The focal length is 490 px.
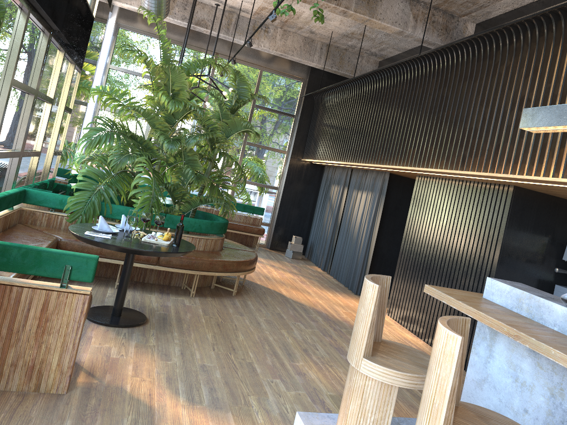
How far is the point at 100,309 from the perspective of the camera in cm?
482

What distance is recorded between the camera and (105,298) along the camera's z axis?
5239 mm

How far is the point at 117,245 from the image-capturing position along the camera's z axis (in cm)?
417

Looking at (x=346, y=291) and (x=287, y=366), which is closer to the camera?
(x=287, y=366)

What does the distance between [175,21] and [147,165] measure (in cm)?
444

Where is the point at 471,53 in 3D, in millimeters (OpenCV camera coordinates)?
(2057, -1743, 5149)

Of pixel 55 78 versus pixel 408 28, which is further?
pixel 408 28

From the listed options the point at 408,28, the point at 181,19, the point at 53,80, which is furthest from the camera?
the point at 181,19

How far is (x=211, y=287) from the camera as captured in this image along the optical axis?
6536mm

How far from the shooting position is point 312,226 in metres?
10.6

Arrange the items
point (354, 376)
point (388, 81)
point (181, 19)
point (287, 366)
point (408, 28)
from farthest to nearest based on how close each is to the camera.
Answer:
point (181, 19), point (388, 81), point (408, 28), point (287, 366), point (354, 376)

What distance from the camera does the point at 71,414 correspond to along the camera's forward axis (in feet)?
9.98

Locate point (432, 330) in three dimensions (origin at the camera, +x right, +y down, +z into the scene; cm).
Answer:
(178, 142, 590)

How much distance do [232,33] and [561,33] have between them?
6.62m

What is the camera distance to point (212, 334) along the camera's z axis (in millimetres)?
4822

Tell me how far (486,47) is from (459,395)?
3937 mm

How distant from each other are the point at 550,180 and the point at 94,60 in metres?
5.55

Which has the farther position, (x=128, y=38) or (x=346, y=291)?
(x=128, y=38)

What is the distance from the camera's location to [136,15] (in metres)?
9.65

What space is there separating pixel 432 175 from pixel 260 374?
351 cm

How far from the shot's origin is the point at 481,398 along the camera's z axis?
3374mm

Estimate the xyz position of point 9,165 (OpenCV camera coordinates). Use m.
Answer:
(-2.94, -0.52, 5.61)

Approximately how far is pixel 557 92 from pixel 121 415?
403cm
